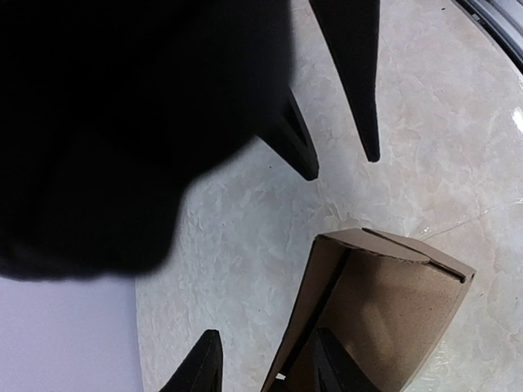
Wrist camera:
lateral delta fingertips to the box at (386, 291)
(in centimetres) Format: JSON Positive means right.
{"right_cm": 5.7}
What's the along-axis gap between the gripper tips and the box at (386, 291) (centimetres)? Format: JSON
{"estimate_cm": 2.8}
